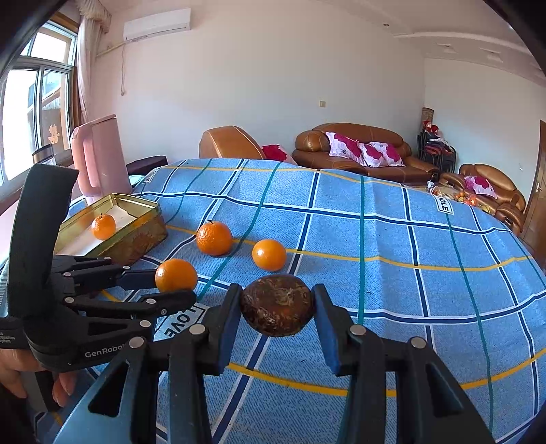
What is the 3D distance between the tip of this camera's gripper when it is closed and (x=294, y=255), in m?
0.125

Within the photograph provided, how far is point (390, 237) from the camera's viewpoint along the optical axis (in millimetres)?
257

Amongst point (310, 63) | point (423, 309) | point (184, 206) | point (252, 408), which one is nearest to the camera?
point (252, 408)

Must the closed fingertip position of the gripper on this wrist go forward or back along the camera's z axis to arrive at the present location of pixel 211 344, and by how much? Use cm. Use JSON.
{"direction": "back", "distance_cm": 5.9}

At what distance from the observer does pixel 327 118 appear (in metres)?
2.523

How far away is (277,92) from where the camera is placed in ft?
7.084

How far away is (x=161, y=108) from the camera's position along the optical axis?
180.0cm

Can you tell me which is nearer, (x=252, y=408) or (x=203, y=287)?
(x=252, y=408)

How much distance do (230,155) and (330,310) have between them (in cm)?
124.5

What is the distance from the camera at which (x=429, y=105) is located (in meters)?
2.714

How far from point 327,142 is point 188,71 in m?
1.852

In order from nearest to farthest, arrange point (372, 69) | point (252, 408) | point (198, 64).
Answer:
point (252, 408) → point (198, 64) → point (372, 69)

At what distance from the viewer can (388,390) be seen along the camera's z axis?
4.25 inches

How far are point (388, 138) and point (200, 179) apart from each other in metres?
3.193

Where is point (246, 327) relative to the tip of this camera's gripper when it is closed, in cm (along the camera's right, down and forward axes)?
(-2.7, 4.4, 3.9)

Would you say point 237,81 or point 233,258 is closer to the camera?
point 233,258

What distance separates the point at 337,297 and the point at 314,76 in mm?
2938

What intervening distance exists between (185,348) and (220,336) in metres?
0.016

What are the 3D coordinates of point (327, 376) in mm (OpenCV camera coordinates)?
(39, 106, 127)

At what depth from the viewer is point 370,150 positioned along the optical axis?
87.61 inches

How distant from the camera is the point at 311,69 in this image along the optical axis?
81.98 inches

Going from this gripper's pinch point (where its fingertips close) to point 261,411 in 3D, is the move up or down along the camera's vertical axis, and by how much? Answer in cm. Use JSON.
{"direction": "down", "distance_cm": 8.4}

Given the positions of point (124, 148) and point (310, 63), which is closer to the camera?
point (124, 148)

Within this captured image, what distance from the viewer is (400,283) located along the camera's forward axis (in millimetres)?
200

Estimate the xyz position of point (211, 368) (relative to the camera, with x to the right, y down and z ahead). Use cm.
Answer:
(-2.3, 4.8, 6.2)

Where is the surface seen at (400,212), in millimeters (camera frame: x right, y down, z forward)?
(191, -34, 278)

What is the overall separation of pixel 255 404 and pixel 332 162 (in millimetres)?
2122
